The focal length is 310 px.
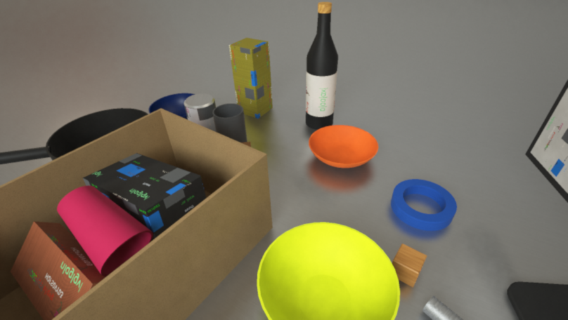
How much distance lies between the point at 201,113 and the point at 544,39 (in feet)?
5.03

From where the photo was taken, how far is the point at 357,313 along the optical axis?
1.420 feet

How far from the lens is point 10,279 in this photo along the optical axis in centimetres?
47.0

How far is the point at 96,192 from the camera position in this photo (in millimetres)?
402

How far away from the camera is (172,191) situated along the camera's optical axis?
0.43 metres

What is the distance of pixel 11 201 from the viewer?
0.44 meters

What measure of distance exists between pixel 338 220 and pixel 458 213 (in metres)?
0.23

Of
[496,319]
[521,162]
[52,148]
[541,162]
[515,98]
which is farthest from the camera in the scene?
[515,98]

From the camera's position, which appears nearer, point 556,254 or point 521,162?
point 556,254

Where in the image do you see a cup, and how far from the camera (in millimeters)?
[103,228], 365 millimeters

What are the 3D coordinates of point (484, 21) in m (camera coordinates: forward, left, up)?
(1.592, -1.042, 0.716)

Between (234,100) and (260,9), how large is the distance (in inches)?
48.89

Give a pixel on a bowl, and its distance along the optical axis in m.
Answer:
(343, 146), 0.755 m

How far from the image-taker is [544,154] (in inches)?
19.48

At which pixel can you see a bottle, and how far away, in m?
(321, 73), 0.728 m

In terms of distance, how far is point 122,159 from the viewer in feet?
1.81

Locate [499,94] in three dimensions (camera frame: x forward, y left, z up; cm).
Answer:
(95.2, -66.9, 20.2)

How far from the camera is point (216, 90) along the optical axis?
1.04 metres

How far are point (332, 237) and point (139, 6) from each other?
2.32m
